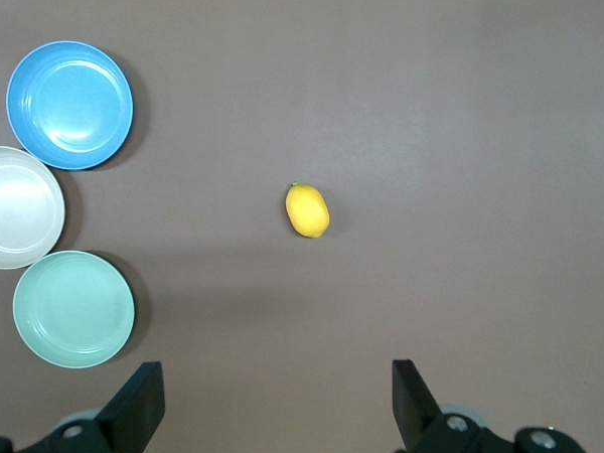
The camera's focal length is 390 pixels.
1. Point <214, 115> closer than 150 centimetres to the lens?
yes
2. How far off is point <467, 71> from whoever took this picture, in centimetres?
About 61.6 centimetres.
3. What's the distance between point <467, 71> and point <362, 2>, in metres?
About 0.200 metres, straight-line.
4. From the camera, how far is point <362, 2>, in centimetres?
60.8 centimetres.
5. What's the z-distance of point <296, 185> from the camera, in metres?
I'd estimate 0.608 metres.
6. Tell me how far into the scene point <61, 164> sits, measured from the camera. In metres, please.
Maybe 0.627 metres.
